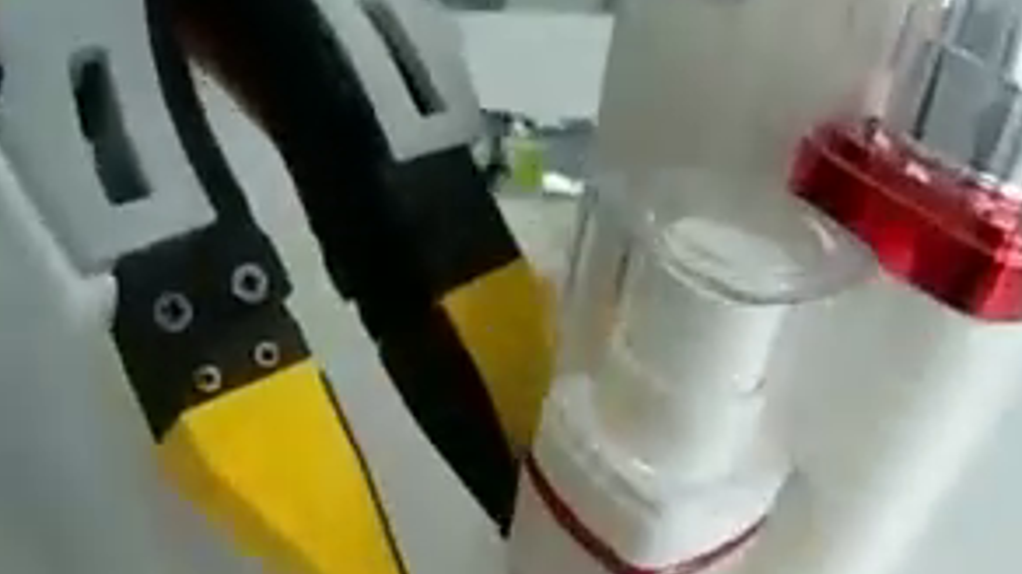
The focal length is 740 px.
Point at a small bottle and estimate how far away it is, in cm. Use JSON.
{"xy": [656, 460], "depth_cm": 8.6}
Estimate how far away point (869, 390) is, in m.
0.088
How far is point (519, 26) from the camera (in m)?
0.673
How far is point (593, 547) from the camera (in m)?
0.093
